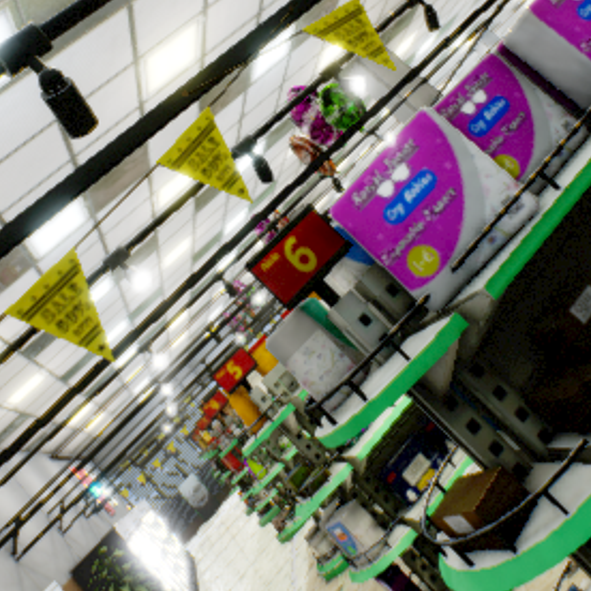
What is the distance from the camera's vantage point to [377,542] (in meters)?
5.39

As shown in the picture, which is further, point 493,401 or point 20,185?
point 20,185

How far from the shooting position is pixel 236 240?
4441 millimetres

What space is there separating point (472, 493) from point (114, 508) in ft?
75.7

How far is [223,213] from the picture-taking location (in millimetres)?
13910

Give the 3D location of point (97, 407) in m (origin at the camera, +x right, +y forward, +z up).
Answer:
(-5.80, 20.87, -3.05)

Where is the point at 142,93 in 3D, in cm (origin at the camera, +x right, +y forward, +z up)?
(-156, 663, 206)

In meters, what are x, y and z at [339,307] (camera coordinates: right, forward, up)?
(0.15, 2.55, -0.02)

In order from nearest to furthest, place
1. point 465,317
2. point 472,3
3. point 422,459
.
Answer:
point 465,317, point 422,459, point 472,3

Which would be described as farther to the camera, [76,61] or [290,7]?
[76,61]

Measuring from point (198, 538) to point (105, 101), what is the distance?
2260 centimetres

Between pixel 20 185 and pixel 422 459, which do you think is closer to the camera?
pixel 422 459

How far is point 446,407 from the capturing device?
2.53m

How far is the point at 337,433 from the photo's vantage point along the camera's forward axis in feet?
7.72

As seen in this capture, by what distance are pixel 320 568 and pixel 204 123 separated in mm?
8291

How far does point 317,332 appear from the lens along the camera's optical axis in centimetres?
264

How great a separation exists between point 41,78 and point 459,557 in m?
2.03

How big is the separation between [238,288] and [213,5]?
7989 mm

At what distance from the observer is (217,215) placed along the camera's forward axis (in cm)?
1360

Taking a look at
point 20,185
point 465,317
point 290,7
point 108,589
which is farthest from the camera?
point 108,589

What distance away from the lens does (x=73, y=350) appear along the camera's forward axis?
13001 mm

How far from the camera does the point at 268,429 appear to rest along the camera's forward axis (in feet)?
17.8

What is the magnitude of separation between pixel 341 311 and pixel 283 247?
31cm
